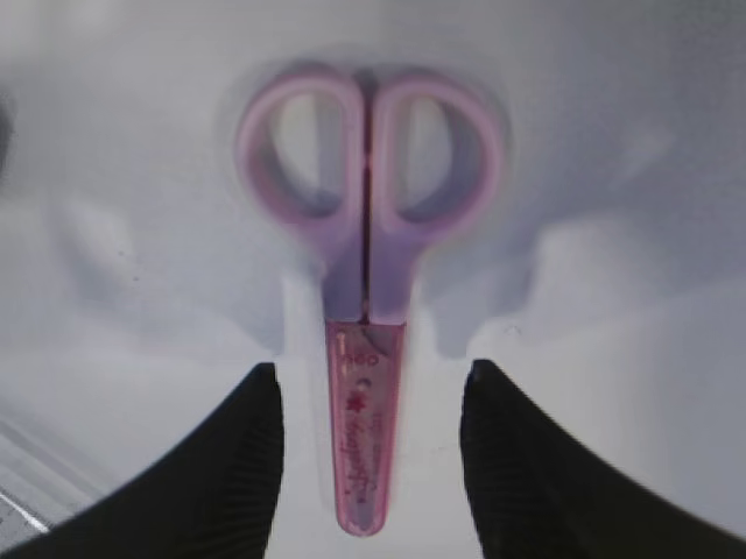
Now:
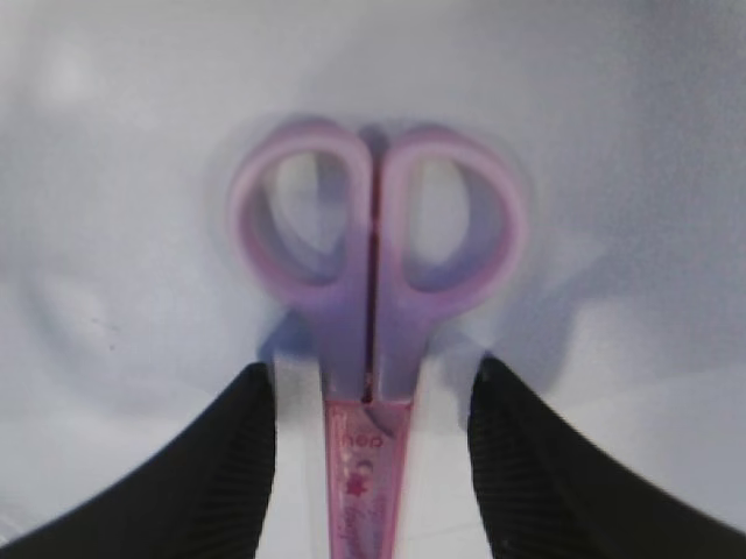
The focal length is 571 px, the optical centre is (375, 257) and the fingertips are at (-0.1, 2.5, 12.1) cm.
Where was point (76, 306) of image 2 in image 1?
[102, 236]
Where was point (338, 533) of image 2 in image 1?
[340, 448]
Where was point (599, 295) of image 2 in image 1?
[570, 222]
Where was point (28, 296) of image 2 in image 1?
[58, 226]
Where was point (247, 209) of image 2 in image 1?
[254, 147]
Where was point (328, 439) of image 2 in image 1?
[330, 358]
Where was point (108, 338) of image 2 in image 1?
[133, 270]
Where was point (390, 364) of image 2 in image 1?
[384, 290]
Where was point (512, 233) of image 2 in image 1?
[490, 166]
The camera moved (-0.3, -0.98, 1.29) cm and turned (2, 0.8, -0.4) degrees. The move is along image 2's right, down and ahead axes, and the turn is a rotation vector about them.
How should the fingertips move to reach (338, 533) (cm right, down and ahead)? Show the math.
In image 1: (340, 448)
Lens distortion: small
Without the rotation = (340, 448) rotated by (-2, -0.8, 0.4) degrees = (330, 470)
Parallax in y = 470 - 533 = -63 px
Pixels from centre = 470 - 257 = 213 px
Depth = (focal length * move down - pixels from centre * move ahead) / parallax = (571 * (-0.98) - 213 * 1.29) / (-63) = (-559.58 - 274.77) / (-63) = -834.35 / (-63) = 13.2 cm
Right of the camera = (x - centre x) * depth / focal length = (338 - 375) * 13.2 / 571 = -0.9 cm
Down from the camera = (y - centre y) * depth / focal length = (533 - 257) * 13.2 / 571 = 6.4 cm
Offset = (right, down, depth) - fingertips = (-0.9, 6.4, 13.2) - (-0.1, 2.5, 12.1) = (-0.8, 3.9, 1.1) cm
Between the fingers? no
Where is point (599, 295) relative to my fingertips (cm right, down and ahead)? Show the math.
In image 1: (570, 222)
Lens distortion: small
Without the rotation = (570, 222) rotated by (-2, -0.8, 0.4) degrees = (561, 243)
Parallax in y = 243 - 295 = -52 px
Pixels from centre = 243 - 257 = -14 px
Depth = (focal length * move down - pixels from centre * move ahead) / parallax = (571 * (-0.98) - (-14) * 1.29) / (-52) = (-559.58 - (-18.06)) / (-52) = -541.52 / (-52) = 10.4 cm
Right of the camera = (x - centre x) * depth / focal length = (599 - 375) * 10.4 / 571 = 4.1 cm
Down from the camera = (y - centre y) * depth / focal length = (295 - 257) * 10.4 / 571 = 0.7 cm
Offset = (right, down, depth) - fingertips = (4.1, 0.7, 10.4) - (-0.1, 2.5, 12.1) = (4.2, -1.8, -1.7) cm
Between the fingers? no
